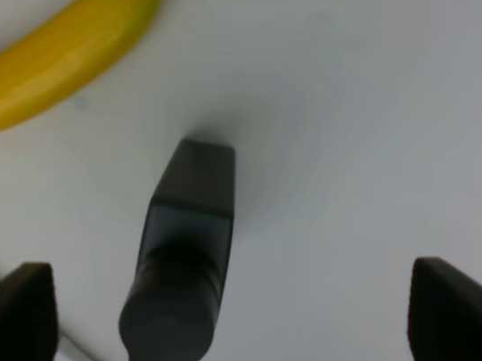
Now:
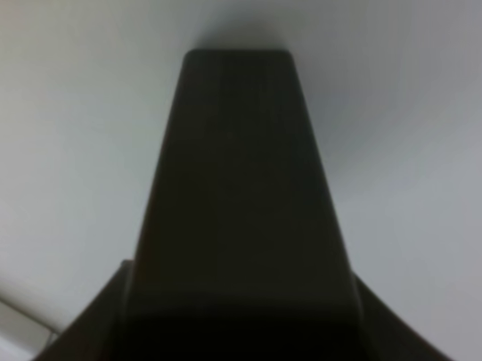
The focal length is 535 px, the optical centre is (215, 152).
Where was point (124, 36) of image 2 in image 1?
[129, 138]
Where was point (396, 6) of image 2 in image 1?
[269, 127]
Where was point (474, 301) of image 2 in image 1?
[334, 311]
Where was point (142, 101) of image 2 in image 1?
[136, 174]
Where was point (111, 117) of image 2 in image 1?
[117, 183]
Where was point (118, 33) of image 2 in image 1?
[126, 136]
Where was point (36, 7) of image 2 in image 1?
[84, 121]
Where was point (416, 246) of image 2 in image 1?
[295, 270]
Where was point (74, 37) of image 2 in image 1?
[102, 138]
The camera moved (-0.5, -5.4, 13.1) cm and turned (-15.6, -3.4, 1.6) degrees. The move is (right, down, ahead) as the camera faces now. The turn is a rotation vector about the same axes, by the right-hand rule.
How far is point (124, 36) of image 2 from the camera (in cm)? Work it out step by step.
Same point in image 1: (129, 138)
Lens distortion: small
Corrected for the turn = (129, 138) rotated by (15.6, 3.4, -1.6) degrees = (156, -10)
Parallax in y = -10 - 36 = -46 px
Pixels from centre = -10 - 152 = -162 px
Depth = (focal length · move down - pixels from centre · move ahead) / parallax = (535 · (-5.4) - (-162) · 13.1) / (-46) = (-2889 - (-2122.2)) / (-46) = -766.8 / (-46) = 16.7 cm
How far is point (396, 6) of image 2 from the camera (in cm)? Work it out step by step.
Same point in image 1: (269, 127)
Lens distortion: small
Corrected for the turn = (269, 127) rotated by (15.6, 3.4, -1.6) degrees = (302, -28)
Parallax in x = 302 - 396 = -94 px
Pixels from centre = 302 - 215 = 87 px
Depth = (focal length · move right - pixels from centre · move ahead) / parallax = (535 · (-0.5) - 87 · 13.1) / (-94) = (-267.5 - 1139.7) / (-94) = -1407.2 / (-94) = 15.0 cm
